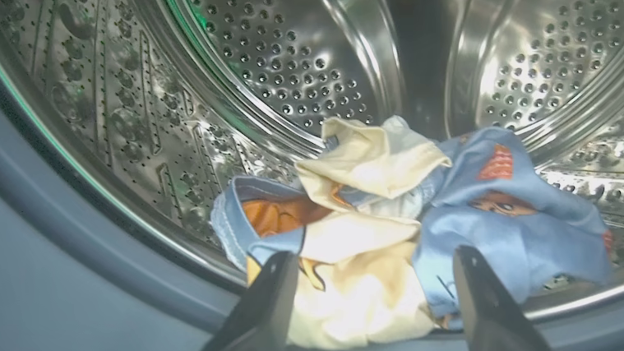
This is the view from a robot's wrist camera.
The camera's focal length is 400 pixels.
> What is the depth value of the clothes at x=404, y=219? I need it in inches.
About 7.0 inches.
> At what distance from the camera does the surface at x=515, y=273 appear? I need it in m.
About 0.157 metres.
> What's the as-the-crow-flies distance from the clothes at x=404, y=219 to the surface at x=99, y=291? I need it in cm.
About 11.9 centimetres.
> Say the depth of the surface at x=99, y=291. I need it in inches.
About 5.8 inches.
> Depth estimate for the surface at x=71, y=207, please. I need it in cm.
About 15.9 centimetres.
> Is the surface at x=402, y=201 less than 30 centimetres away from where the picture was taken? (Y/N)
Y.
